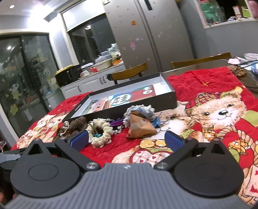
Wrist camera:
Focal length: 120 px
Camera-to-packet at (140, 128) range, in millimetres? 210 mm
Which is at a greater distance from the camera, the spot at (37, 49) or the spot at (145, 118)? the spot at (37, 49)
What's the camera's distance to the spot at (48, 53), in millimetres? 2009 mm
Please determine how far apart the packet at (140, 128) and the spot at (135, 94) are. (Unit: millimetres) 214 mm
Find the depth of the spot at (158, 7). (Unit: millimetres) 1133 mm
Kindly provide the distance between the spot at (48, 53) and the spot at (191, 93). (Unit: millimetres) 2746 mm
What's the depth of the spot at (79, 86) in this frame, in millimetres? 2050 mm
